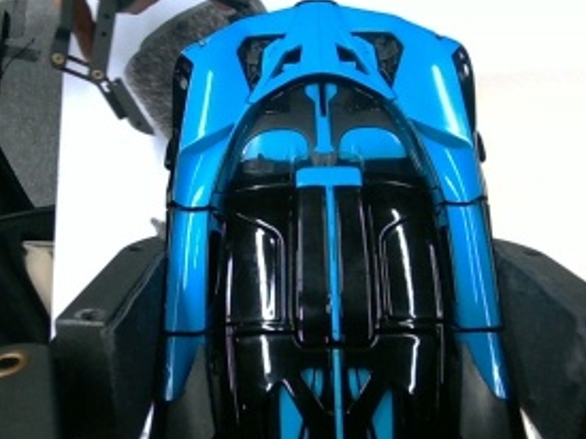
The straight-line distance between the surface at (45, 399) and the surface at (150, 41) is 36.8cm.
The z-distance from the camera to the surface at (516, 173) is 35.9cm.
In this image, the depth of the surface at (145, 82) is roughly 36.0cm.
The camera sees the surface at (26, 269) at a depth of 43.2cm.
